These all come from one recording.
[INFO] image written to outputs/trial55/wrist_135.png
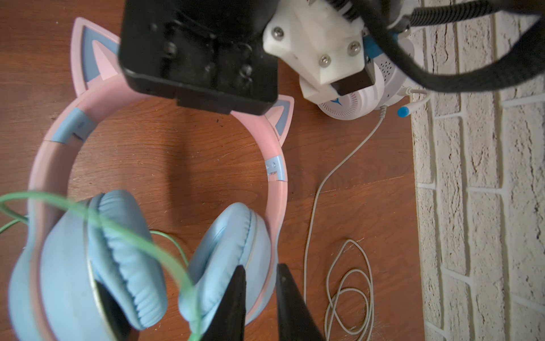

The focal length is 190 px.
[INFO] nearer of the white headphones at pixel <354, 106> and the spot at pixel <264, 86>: the spot at pixel <264, 86>
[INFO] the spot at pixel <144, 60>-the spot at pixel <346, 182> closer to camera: the spot at pixel <144, 60>
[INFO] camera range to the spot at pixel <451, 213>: 39.2cm
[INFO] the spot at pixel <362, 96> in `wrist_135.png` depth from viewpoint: 24.5cm
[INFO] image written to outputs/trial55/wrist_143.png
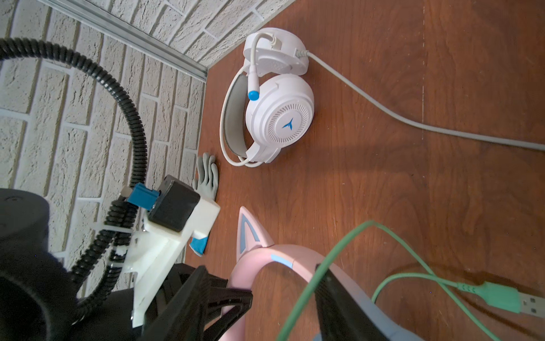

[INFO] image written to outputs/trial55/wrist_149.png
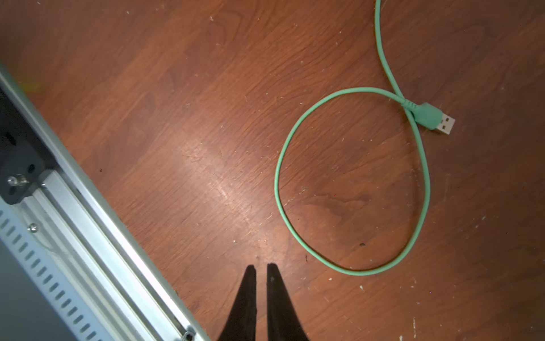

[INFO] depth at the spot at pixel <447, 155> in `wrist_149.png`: 15.5cm
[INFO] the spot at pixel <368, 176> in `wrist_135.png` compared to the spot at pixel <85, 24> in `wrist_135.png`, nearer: the spot at pixel <85, 24> in `wrist_135.png`
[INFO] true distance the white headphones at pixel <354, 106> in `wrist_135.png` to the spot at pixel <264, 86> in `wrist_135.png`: 21.2cm
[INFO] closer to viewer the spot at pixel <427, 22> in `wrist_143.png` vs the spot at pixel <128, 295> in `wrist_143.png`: the spot at pixel <128, 295> in `wrist_143.png`
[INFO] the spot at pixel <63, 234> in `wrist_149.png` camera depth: 21.4cm
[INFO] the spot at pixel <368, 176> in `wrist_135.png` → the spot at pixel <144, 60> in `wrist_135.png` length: 38.6cm
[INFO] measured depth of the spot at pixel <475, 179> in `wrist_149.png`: 15.5cm
